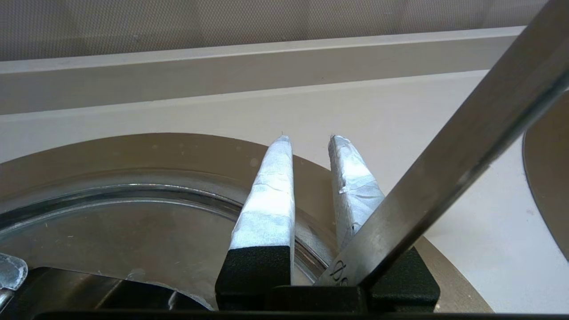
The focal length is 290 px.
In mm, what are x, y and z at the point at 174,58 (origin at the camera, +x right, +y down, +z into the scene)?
(-71, -68, 185)

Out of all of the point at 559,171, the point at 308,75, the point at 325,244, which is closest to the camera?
the point at 325,244

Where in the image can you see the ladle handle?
[466, 147]

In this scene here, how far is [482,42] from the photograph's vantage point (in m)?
0.213

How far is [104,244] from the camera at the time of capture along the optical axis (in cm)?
12.5

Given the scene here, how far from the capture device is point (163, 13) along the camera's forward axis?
0.610 ft

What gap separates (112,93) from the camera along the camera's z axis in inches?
7.54

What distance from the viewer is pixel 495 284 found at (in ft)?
0.381

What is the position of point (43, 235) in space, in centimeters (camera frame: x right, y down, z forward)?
(-10.7, 3.2, 12.7)

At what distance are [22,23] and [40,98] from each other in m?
0.044

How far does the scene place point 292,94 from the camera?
205mm

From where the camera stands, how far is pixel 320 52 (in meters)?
0.197

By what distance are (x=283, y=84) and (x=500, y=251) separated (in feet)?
0.522

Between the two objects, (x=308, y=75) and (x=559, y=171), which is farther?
(x=308, y=75)

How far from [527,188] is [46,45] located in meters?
0.298

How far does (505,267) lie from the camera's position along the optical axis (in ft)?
0.396

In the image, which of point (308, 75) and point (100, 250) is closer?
point (100, 250)

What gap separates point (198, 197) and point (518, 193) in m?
0.161
